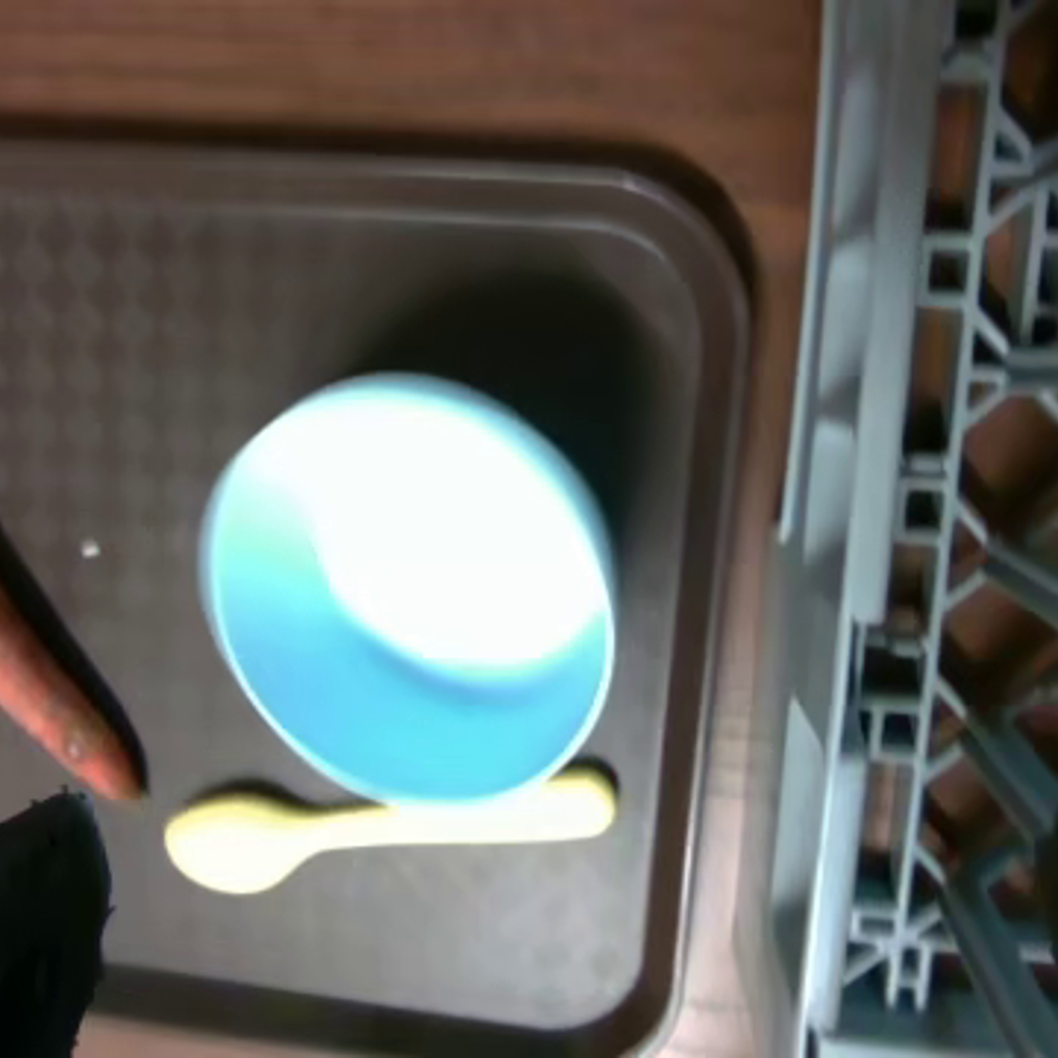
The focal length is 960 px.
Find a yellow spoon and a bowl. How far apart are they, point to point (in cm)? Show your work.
Yellow spoon: at (242, 839), depth ≈ 32.8 cm
Bowl: at (404, 545), depth ≈ 29.5 cm
Gap across the image ≈ 11.9 cm
Depth gap = 32.8 − 29.5 = 3.3 cm
Straight-line distance = √(gap across the image² + depth gap²) = √(11.9² + 3.3²) = 12.3 cm
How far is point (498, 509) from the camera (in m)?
0.29
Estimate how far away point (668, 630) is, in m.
0.30
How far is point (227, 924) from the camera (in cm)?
34.2
